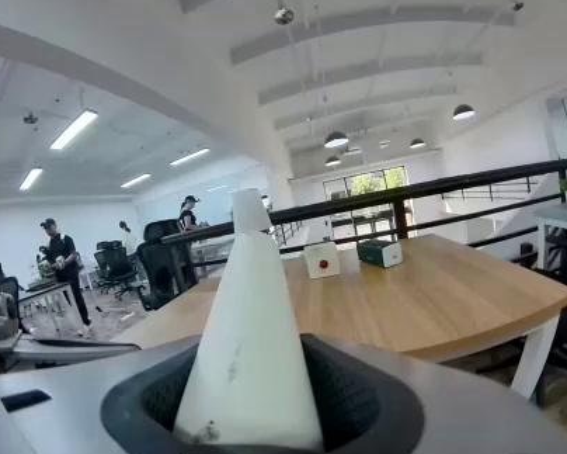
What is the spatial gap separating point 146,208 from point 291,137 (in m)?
4.937

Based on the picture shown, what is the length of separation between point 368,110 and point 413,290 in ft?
20.546

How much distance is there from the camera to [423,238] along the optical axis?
958 millimetres

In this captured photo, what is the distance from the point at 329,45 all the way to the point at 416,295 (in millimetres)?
4374

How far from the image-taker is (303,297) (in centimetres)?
63.5

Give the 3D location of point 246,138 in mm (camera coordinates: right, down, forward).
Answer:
(-616, -1527, 3462)

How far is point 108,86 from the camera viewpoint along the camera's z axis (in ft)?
3.633

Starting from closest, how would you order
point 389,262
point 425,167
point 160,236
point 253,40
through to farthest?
point 389,262
point 160,236
point 253,40
point 425,167

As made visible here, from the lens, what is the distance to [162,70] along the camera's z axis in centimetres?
149.8

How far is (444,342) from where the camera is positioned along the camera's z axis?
300 mm

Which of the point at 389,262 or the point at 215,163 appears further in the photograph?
the point at 215,163

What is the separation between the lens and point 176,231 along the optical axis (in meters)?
1.727

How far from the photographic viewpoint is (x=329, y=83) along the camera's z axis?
13.561 feet

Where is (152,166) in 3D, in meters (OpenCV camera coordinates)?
(-3.884, -1.856, 5.521)

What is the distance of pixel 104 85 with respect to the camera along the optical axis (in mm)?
1073

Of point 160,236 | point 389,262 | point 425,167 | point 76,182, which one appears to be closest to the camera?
point 389,262

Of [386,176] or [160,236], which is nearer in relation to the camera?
[160,236]

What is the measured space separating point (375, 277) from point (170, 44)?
271.1 cm

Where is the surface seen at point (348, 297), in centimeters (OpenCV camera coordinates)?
(18.5, 19.4, 56.9)

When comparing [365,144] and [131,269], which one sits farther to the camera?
[365,144]

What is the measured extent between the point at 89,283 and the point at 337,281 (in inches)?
237.35

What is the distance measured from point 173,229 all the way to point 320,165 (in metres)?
5.655

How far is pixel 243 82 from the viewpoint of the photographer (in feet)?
12.309
